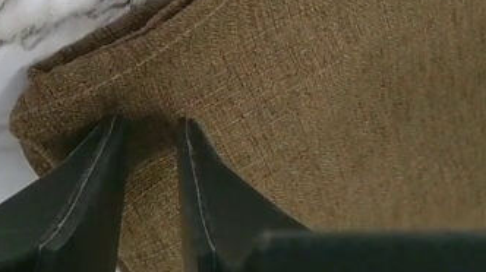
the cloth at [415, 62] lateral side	Right.
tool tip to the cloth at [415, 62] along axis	0.032 metres.
